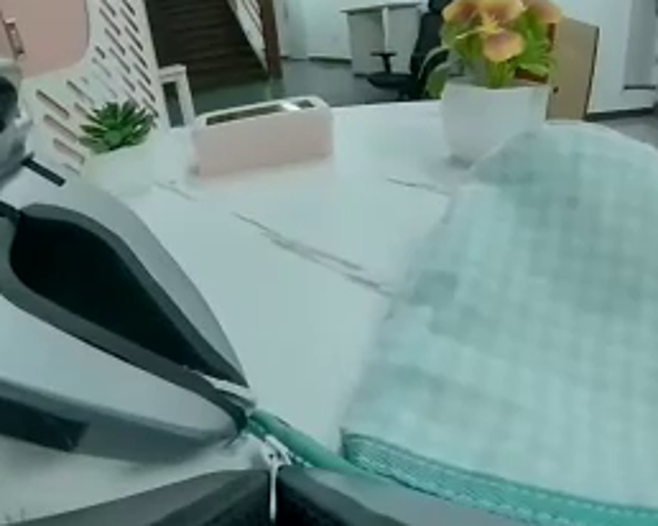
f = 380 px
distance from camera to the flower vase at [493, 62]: 26.4cm
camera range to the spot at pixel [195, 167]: 39.1cm
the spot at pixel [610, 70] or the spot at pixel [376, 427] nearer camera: the spot at pixel [376, 427]
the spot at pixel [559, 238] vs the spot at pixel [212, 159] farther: the spot at pixel [212, 159]
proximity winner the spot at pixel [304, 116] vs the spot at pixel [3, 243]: the spot at pixel [3, 243]
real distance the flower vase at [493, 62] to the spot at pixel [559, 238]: 18.3cm
